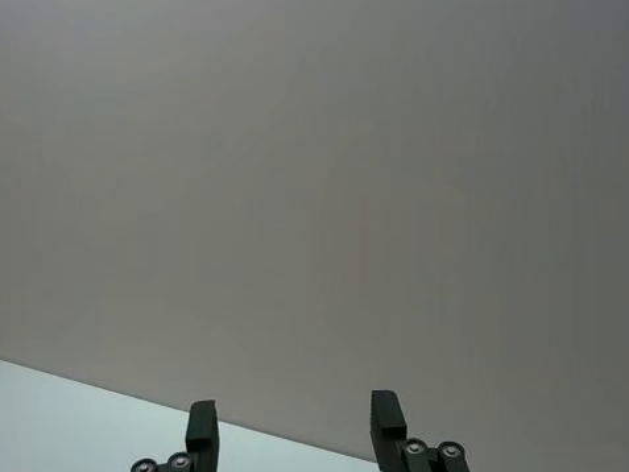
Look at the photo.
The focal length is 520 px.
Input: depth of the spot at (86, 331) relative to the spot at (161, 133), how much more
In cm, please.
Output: 15.5 cm
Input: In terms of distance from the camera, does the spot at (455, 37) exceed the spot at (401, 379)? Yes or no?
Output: no
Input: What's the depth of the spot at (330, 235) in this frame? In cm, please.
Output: 49.5 cm
